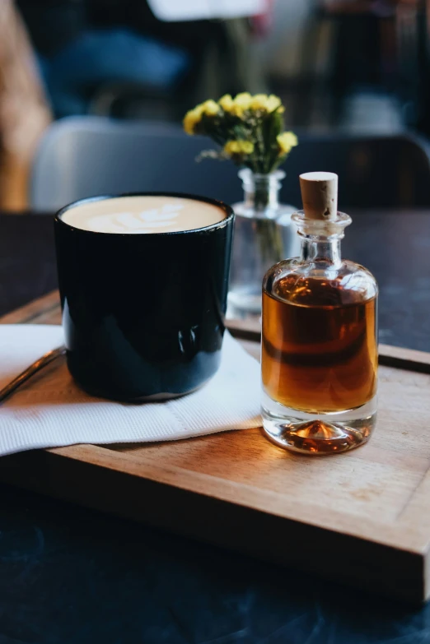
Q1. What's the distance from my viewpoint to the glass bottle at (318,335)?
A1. 49.3 cm.

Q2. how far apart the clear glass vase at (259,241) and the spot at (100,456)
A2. 24.1 cm.

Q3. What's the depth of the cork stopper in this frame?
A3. 48.8 cm.

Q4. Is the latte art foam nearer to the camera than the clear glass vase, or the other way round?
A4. The latte art foam.

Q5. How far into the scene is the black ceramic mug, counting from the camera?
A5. 50.6 cm.

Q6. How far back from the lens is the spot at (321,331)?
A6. 49.2 cm.

